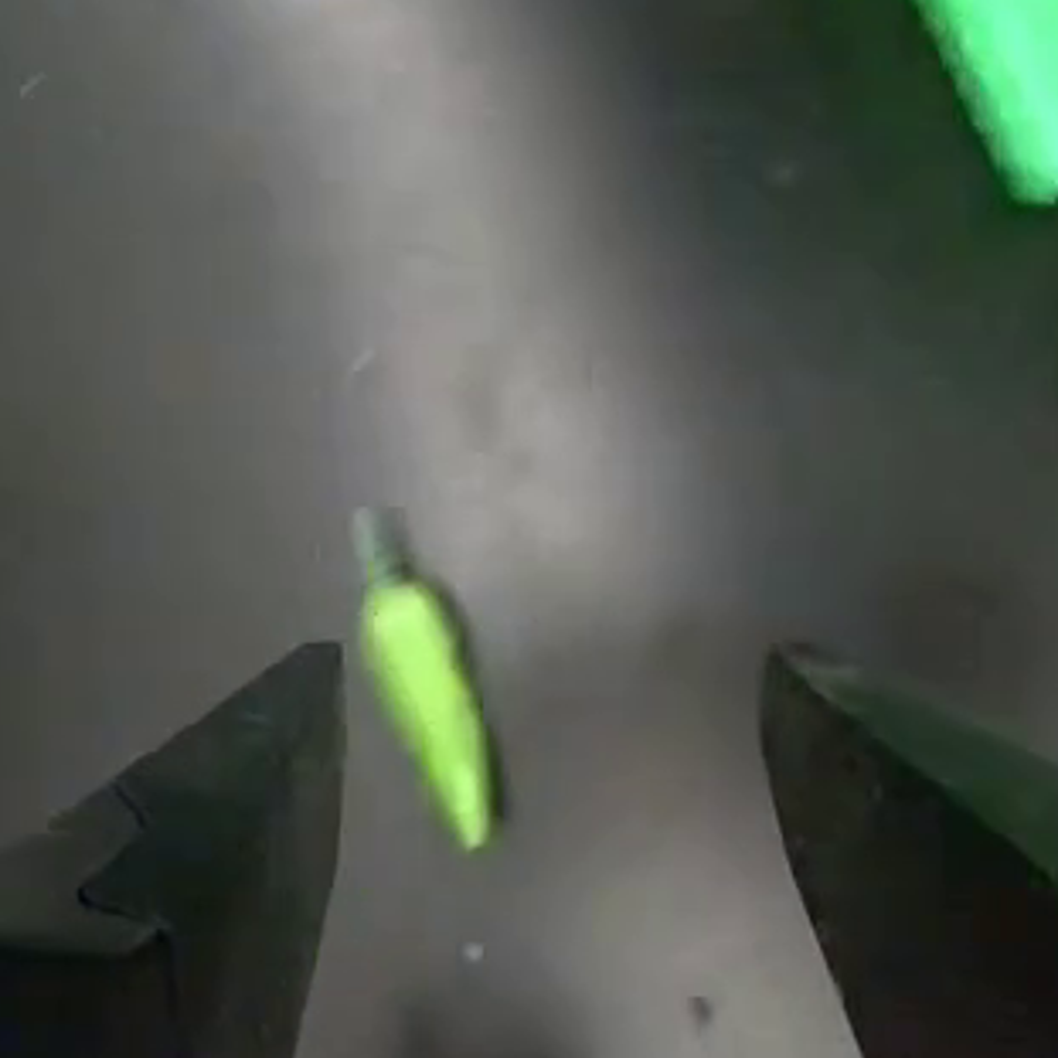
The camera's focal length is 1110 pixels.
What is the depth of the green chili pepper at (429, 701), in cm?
22.3
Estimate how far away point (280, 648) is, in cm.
23.5
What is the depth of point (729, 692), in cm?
21.2
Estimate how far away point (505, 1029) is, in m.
0.220
